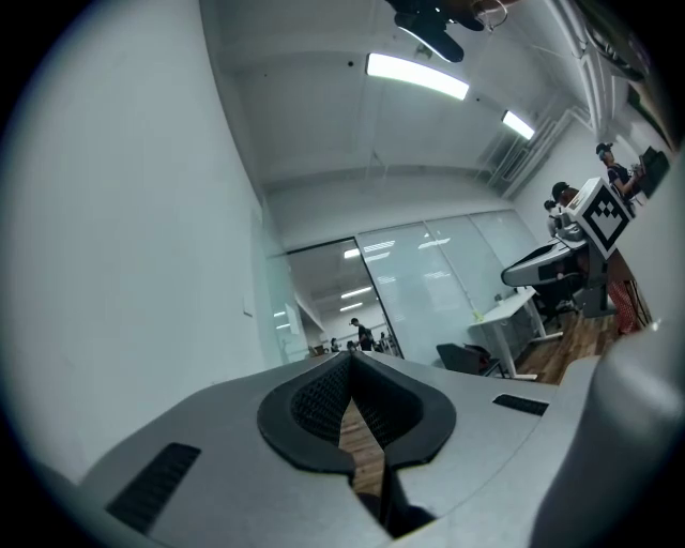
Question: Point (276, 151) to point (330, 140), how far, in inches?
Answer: 28.2 in

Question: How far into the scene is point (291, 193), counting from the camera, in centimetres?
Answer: 229.5 cm

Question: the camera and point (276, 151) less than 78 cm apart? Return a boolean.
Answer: False

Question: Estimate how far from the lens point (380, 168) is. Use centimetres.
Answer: 238.9 cm

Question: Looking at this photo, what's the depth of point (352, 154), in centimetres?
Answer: 205.7 cm

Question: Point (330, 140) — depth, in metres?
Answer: 1.802 m

